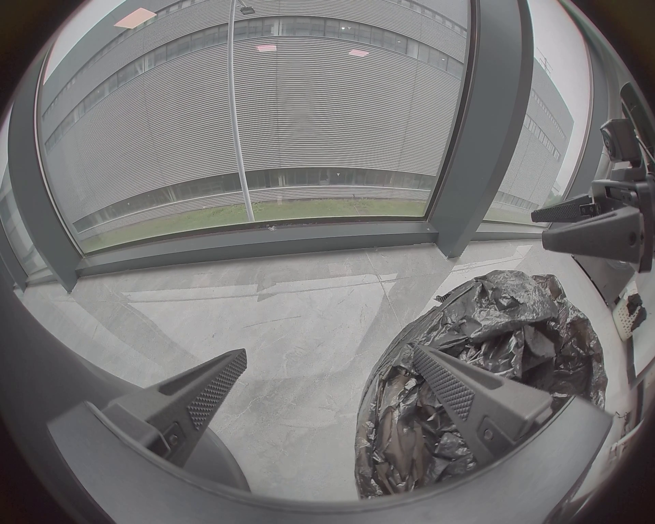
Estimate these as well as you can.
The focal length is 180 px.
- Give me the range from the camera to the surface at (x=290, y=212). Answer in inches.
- about 18.8 in
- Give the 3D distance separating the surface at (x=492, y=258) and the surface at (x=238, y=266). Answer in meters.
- about 0.834 m
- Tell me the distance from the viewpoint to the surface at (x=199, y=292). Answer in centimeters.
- about 35.3 cm
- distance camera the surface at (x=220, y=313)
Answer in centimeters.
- about 32.5 cm
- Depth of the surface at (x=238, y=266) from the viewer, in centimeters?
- about 41.7 cm
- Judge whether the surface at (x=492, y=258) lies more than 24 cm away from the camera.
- yes
